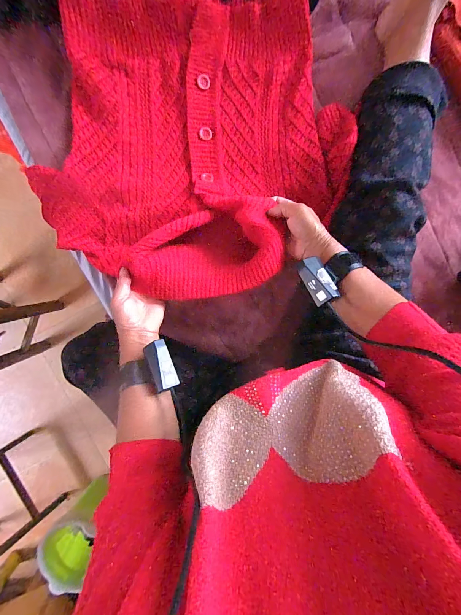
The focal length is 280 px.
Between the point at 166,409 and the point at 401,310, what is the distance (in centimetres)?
33.5

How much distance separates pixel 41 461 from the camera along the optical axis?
1.325 meters

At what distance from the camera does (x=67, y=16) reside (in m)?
0.450

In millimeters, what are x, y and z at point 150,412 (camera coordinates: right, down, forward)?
(-108, 141, 381)

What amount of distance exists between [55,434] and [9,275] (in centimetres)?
75.3

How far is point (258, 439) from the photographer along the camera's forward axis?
0.952ft

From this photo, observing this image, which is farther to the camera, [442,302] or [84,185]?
[442,302]

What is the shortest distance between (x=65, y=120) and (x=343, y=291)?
58.2 centimetres

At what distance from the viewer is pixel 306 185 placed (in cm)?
51.9

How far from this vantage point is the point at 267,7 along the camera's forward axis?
47.6 centimetres

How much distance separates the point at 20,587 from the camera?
1134 mm

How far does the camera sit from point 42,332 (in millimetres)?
1127

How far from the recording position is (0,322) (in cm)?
90.8

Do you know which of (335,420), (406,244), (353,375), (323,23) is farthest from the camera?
(323,23)

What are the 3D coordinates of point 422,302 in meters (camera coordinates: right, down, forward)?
(0.397, -0.013, 0.571)

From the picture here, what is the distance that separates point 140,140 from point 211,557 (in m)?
0.603

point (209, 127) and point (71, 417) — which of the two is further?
point (71, 417)

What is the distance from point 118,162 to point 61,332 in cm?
97.4

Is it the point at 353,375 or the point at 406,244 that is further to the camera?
the point at 406,244

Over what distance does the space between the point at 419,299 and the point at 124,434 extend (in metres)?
0.595

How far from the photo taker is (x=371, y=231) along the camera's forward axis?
0.442 metres

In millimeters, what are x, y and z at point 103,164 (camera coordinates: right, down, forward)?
(-236, -267, 505)

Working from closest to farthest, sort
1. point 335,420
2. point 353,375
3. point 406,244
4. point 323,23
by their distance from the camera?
point 335,420 < point 353,375 < point 406,244 < point 323,23
